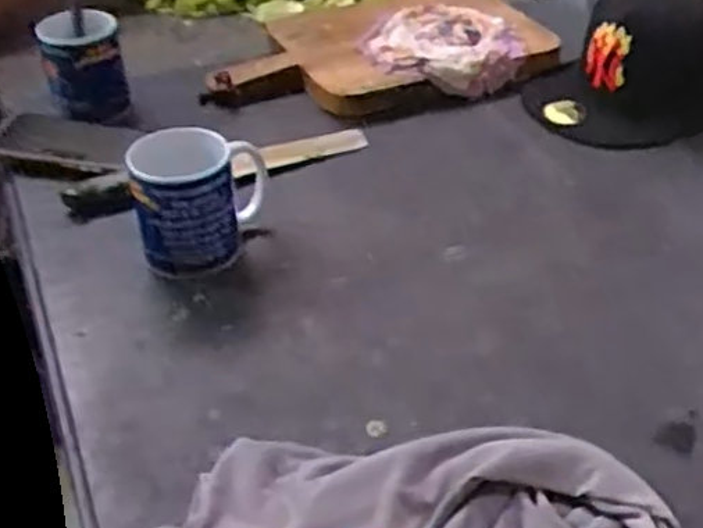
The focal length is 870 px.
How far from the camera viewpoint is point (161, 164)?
0.677 metres

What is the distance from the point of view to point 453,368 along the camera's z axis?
0.632 metres

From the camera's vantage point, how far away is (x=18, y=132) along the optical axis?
2.831 ft

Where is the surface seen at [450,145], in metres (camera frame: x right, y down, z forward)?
(0.099, -0.118, 0.870)

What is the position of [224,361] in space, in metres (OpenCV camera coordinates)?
(-0.092, 0.071, 0.637)

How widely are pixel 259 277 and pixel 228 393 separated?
12.6cm

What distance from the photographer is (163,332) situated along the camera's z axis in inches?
26.02

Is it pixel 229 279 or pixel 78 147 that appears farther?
pixel 78 147

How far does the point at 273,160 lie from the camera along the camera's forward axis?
2.759ft

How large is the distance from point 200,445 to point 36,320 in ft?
0.647

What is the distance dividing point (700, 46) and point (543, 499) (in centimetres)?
57.2

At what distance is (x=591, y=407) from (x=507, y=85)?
45.1 centimetres

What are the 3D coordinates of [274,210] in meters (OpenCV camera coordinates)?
(-0.069, -0.048, 0.781)

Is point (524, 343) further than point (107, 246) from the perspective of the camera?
No

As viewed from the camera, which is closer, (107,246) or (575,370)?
(575,370)

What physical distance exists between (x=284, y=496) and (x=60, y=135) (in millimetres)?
504

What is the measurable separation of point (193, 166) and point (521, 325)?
281 mm

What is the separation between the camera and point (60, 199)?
79.6cm

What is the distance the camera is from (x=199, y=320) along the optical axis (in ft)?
2.201

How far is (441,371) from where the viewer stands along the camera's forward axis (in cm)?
62.8

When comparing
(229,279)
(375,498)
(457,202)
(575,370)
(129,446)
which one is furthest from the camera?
(457,202)

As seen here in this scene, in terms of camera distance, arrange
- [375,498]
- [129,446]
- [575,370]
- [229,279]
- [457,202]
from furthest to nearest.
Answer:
[457,202] → [229,279] → [575,370] → [129,446] → [375,498]

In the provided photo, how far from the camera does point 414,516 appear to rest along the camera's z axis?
1.606 ft
